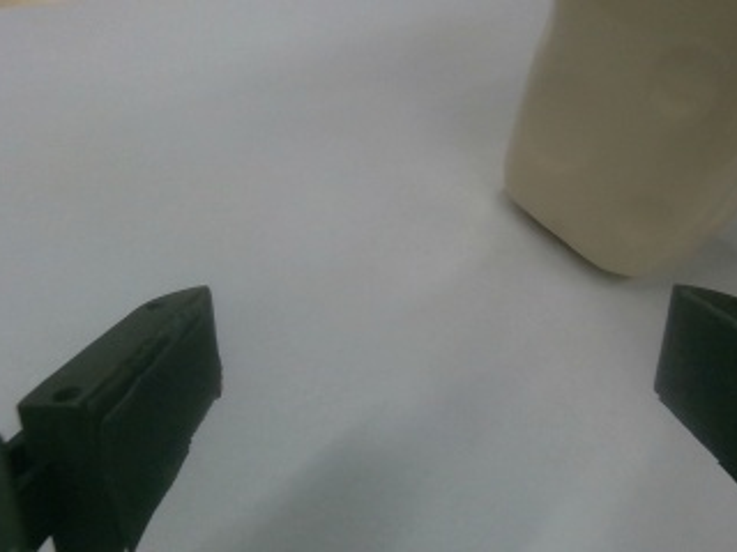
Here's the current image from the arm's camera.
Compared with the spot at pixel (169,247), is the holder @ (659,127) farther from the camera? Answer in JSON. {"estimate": false}
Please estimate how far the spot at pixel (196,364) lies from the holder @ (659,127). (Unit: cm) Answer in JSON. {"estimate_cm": 15}
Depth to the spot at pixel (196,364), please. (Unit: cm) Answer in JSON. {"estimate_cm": 8}
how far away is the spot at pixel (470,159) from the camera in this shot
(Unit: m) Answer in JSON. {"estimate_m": 0.25}
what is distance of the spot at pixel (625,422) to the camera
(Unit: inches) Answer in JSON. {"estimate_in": 6}
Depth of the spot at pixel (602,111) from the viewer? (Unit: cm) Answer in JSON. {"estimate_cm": 16}
